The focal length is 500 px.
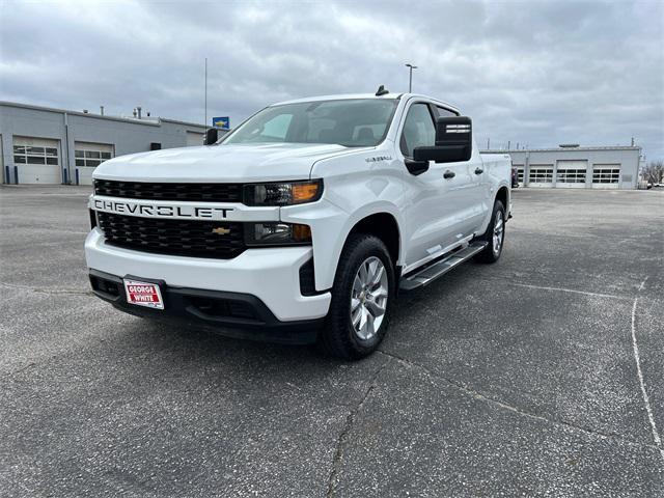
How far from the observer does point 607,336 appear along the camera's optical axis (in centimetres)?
399

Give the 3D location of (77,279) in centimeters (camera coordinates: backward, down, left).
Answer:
(-571, 35, 292)

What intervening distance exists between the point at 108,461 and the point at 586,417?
2.46m

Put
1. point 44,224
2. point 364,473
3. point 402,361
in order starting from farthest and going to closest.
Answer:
1. point 44,224
2. point 402,361
3. point 364,473

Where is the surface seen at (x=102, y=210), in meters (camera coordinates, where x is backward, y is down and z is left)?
(-3.38, -0.26, 1.56)

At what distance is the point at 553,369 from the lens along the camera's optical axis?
3332mm

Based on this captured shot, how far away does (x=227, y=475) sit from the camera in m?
2.21

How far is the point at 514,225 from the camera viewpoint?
12211 mm

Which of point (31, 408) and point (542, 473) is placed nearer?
point (542, 473)

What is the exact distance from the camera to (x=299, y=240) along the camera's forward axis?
280 centimetres

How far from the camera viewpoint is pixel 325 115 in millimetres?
4371

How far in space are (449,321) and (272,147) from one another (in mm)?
2130

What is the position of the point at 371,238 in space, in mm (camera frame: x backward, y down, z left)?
(-3377, -74, -271)

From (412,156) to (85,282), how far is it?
153 inches

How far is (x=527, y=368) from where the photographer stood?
11.0 ft

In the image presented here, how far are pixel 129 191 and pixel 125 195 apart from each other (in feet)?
0.20

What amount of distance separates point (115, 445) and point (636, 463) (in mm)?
2466

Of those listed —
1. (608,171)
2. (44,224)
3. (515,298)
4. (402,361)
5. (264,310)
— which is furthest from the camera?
(608,171)

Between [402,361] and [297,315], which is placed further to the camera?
[402,361]

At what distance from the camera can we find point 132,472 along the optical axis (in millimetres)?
2232

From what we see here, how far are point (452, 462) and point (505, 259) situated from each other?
5428mm

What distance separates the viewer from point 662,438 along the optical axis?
251 cm

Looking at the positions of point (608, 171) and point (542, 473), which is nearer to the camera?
point (542, 473)
